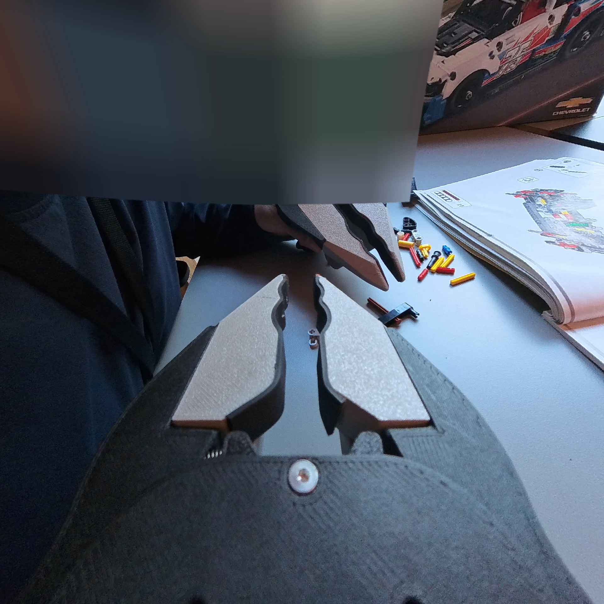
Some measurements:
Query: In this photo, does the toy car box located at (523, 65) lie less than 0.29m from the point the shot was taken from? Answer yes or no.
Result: no
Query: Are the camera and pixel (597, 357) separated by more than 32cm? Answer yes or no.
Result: no
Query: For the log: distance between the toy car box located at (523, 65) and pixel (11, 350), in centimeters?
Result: approximately 73.2cm
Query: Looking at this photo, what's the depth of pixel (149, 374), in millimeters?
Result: approximately 231mm
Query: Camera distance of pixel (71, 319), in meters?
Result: approximately 0.152m
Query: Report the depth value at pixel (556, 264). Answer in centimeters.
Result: approximately 19.1cm
